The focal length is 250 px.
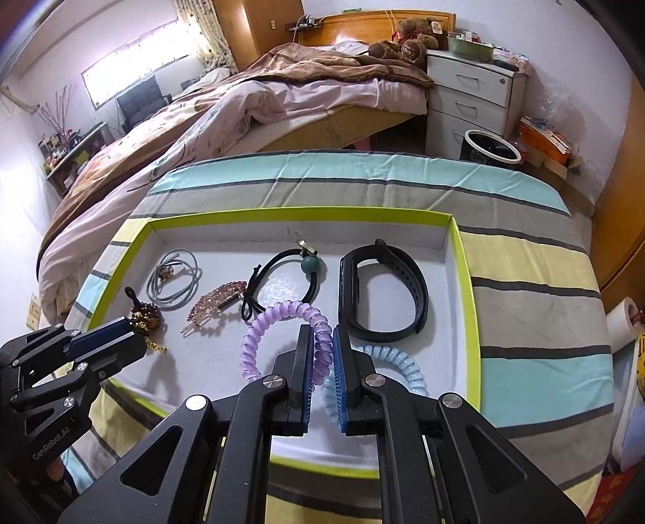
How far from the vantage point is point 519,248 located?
0.156 m

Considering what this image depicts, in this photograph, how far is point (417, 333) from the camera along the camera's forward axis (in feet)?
0.434

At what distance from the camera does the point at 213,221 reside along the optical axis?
195mm

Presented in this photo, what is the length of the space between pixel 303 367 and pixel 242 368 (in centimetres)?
5.1

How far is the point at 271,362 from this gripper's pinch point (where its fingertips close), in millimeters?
38

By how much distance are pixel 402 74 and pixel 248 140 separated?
2.351ft

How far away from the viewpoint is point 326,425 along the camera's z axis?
11.5cm

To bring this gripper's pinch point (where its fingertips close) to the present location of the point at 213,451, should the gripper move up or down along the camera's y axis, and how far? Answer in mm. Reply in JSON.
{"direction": "down", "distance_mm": 21}

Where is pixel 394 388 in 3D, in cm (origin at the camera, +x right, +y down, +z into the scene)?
(2.4, 3.9, 7.3)

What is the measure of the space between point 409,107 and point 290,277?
1.040 metres

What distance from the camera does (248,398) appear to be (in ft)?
0.226

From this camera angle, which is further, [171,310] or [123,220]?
[123,220]

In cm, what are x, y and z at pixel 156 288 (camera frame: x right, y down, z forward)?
(-14.8, 1.6, 18.8)

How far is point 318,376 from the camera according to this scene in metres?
0.116

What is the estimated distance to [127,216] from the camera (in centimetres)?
47.1

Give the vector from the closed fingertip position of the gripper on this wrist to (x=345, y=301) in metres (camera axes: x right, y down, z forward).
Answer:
(0.013, -0.019, 0.009)

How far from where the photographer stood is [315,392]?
0.127 m

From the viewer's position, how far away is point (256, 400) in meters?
0.068

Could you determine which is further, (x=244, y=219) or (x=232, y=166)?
(x=232, y=166)

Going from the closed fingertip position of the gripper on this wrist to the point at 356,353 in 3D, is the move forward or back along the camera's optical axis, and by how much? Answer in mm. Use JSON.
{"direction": "back", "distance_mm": 32}

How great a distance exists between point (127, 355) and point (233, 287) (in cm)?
9.1

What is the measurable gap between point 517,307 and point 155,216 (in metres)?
0.394

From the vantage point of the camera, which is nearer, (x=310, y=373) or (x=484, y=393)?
(x=310, y=373)

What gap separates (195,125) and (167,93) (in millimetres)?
2235

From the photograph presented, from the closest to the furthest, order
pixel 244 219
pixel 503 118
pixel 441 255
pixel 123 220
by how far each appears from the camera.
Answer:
pixel 441 255, pixel 244 219, pixel 123 220, pixel 503 118

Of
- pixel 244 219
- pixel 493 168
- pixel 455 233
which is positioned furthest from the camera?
pixel 493 168

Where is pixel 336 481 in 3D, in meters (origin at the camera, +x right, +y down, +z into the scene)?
(0.008, 0.112, 0.096)
